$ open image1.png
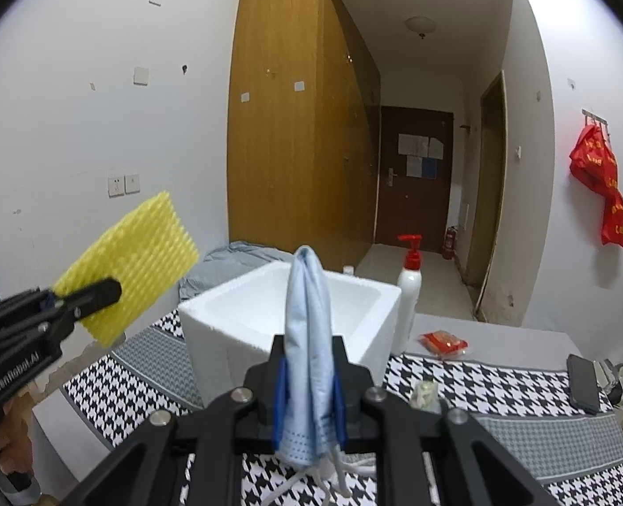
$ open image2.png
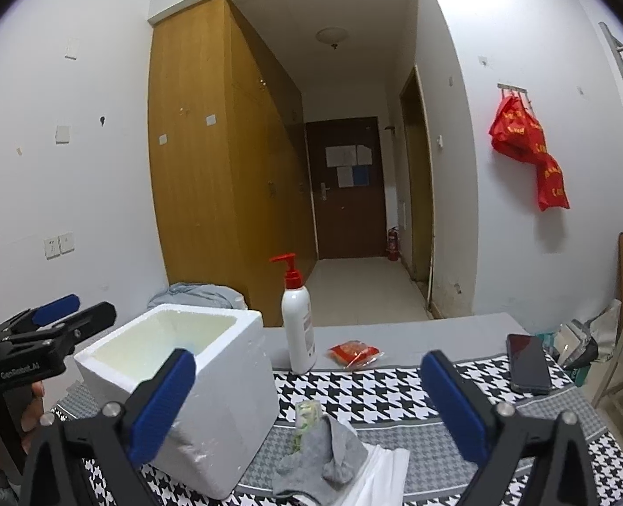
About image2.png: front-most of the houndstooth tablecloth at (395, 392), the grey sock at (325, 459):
The grey sock.
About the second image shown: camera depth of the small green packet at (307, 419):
26 cm.
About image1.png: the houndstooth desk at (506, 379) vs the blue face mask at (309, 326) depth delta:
23 cm.
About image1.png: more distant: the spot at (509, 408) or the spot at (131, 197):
The spot at (131, 197).
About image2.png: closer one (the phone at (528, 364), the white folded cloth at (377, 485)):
The white folded cloth.
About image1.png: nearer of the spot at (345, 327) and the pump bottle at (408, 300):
The spot at (345, 327).
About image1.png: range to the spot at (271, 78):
136 cm.
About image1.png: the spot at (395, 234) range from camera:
388 cm.
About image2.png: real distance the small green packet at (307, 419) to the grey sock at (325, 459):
5 cm.
